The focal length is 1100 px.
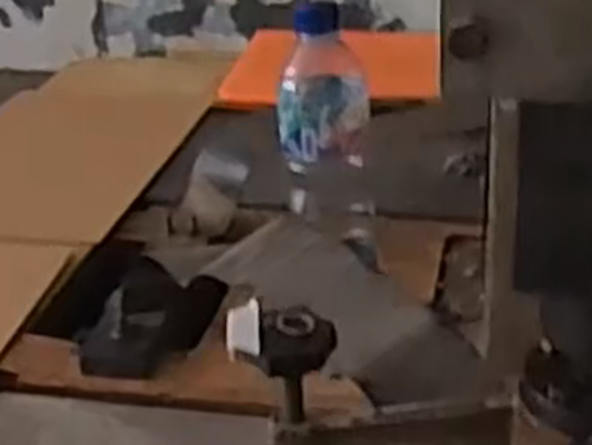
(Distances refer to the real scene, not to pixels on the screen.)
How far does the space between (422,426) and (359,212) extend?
1.335ft

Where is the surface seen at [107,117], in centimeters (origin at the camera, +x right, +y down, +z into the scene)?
(-20.7, -11.6, 120.9)

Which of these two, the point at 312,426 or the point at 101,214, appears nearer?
the point at 312,426

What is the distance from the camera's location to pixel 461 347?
522mm

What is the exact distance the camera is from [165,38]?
1959mm

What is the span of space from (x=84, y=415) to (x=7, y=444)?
5.1 cm

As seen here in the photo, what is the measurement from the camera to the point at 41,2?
1.986 metres

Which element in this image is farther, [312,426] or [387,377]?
[387,377]

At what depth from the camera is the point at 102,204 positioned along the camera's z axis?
1.086 meters

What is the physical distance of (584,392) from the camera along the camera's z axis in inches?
15.52

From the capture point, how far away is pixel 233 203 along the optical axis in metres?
0.894

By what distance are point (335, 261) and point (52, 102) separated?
736mm

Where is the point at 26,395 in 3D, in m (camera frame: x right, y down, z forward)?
(-0.179, 0.114, 0.746)

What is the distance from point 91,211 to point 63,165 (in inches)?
3.02

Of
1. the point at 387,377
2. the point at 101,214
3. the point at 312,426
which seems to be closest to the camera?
the point at 312,426

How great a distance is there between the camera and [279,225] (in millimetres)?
623

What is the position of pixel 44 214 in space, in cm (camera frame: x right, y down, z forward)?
(-24.0, -0.9, 105.7)

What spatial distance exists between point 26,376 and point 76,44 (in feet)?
4.326

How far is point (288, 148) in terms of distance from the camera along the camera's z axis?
78.8 centimetres

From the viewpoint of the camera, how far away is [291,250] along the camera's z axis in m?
0.588

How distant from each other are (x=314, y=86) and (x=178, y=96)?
52.2 centimetres

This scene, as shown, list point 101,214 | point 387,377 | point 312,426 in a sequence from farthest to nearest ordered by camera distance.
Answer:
point 101,214 → point 387,377 → point 312,426
